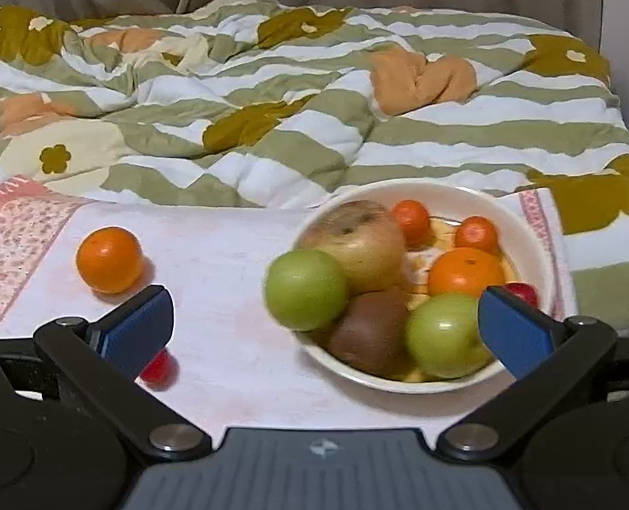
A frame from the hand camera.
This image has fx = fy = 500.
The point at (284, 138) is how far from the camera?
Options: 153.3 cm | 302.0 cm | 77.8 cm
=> 77.8 cm
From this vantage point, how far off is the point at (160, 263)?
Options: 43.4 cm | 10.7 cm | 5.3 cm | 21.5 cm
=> 43.4 cm
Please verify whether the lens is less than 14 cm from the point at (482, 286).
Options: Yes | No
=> No
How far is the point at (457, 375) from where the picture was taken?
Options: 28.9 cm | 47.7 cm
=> 28.9 cm
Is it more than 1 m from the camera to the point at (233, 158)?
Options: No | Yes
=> No
